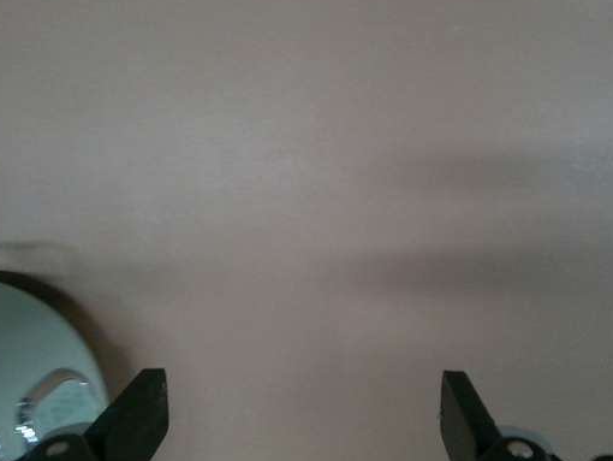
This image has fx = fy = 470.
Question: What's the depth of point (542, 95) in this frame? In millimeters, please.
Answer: It's roughly 371 mm from the lens.

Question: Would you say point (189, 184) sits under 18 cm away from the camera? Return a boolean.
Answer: False

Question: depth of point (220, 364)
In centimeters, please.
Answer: Somewhere near 43.5 cm.

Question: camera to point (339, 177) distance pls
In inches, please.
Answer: Estimated at 15.7 in.

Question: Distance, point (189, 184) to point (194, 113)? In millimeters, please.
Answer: I'd say 62 mm.

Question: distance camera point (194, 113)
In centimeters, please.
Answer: Approximately 40.8 cm.

